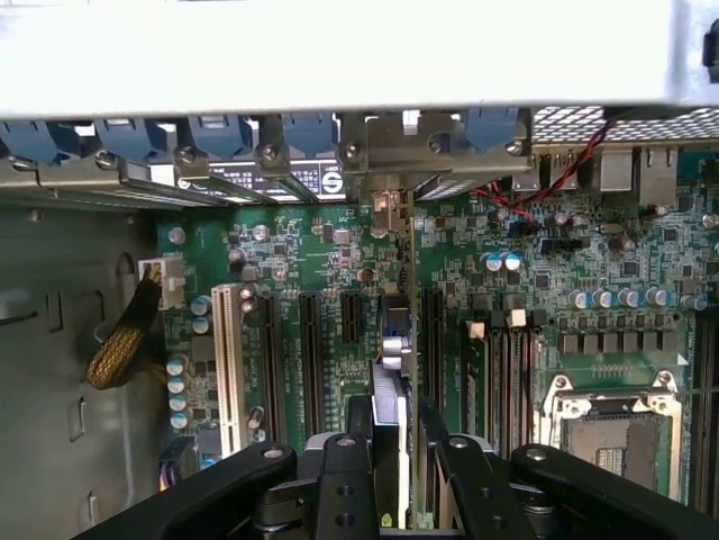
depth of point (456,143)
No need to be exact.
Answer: approx. 11 cm
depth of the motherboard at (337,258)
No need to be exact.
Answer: approx. 22 cm
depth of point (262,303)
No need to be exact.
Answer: approx. 22 cm
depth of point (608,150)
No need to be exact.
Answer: approx. 19 cm
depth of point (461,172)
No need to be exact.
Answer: approx. 11 cm
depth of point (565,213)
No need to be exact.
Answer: approx. 21 cm
